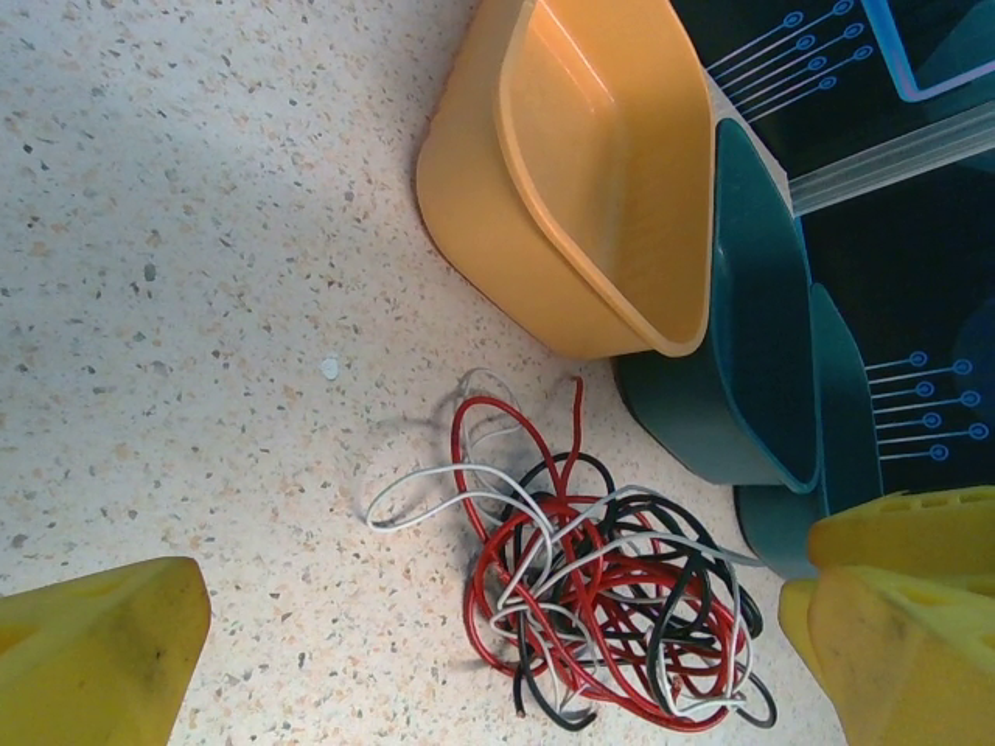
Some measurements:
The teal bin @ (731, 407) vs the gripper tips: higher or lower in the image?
The teal bin @ (731, 407) is higher in the image.
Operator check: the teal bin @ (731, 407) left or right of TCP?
Looks like right.
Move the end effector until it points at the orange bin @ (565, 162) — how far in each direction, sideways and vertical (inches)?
1.3 inches to the right and 0.8 inches up, roughly.
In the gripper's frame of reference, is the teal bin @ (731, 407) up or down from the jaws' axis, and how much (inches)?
The up/down offset of the teal bin @ (731, 407) from the tool axis, in the gripper's own frame, is 3.3 inches down.
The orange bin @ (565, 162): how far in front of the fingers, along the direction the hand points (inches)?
12.3 inches ahead.
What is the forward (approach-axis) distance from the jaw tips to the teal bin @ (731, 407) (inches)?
Something like 7.9 inches.
